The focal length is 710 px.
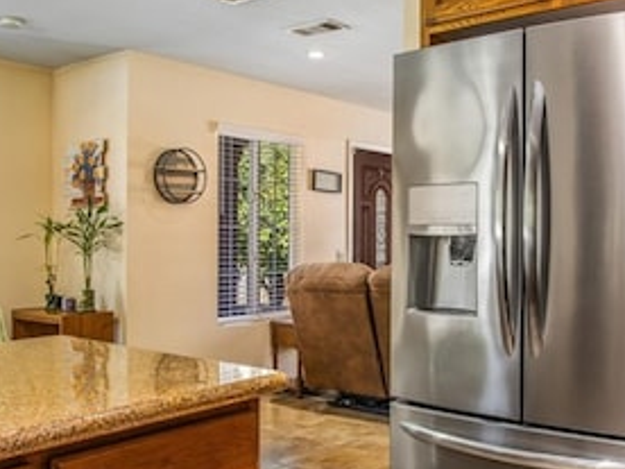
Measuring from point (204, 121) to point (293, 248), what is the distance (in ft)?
4.58

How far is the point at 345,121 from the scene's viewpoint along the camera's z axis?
684 cm

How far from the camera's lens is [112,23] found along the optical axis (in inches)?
178

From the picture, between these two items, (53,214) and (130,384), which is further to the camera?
(53,214)

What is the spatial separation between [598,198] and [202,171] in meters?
4.11

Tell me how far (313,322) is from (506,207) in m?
3.08

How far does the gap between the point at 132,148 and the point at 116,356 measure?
12.1 ft

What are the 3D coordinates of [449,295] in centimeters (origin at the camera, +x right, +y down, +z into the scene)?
(40, 18, 202)

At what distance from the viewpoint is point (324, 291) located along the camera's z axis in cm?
465

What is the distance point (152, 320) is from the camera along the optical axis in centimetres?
520

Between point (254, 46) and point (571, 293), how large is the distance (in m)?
3.64

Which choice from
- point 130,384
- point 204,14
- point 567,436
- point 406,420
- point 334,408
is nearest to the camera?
point 130,384

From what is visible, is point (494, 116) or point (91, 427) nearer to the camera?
point (91, 427)

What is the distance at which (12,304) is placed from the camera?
5.53 meters

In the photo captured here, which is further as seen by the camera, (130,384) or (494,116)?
(494,116)

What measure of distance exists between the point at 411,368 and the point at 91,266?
3764 mm

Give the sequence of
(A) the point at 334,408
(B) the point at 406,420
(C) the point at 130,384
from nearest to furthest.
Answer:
(C) the point at 130,384 < (B) the point at 406,420 < (A) the point at 334,408

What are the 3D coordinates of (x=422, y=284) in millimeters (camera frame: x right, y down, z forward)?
(332, 151, 2090)

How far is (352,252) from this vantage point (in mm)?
6900

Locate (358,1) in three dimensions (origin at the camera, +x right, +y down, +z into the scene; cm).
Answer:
(27, -127, 397)

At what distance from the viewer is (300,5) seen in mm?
4082

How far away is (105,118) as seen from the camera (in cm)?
530

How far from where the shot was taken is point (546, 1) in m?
2.11
